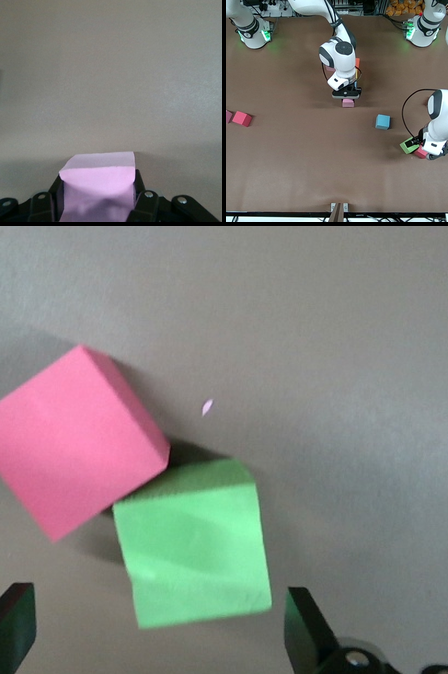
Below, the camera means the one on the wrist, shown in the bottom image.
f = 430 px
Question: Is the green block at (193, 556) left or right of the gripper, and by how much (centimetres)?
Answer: 1.3 centimetres to the right

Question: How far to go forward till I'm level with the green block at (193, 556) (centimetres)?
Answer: 1.8 centimetres

